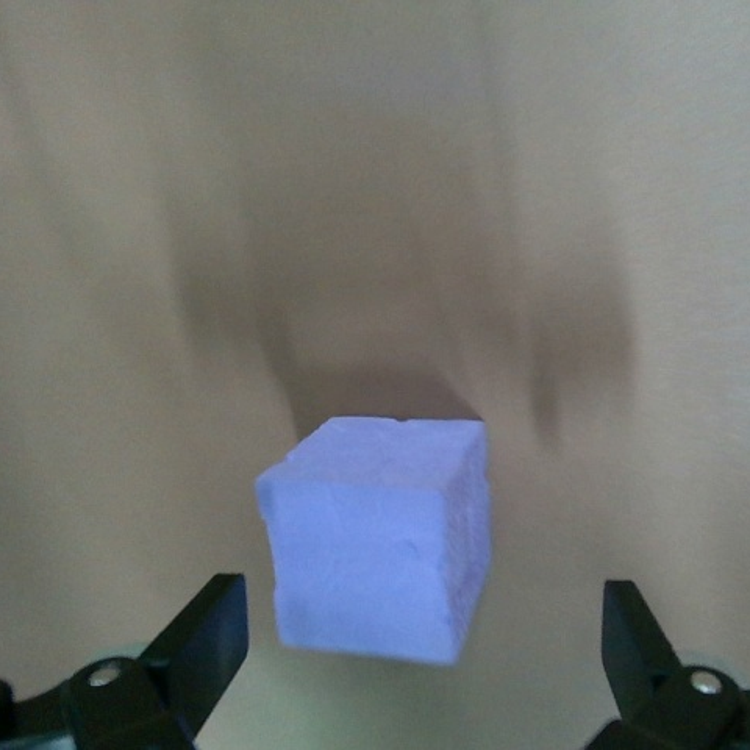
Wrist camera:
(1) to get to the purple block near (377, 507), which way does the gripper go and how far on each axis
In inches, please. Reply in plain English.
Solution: Go 0.6 inches to the left, 1.0 inches up and 0.4 inches forward.
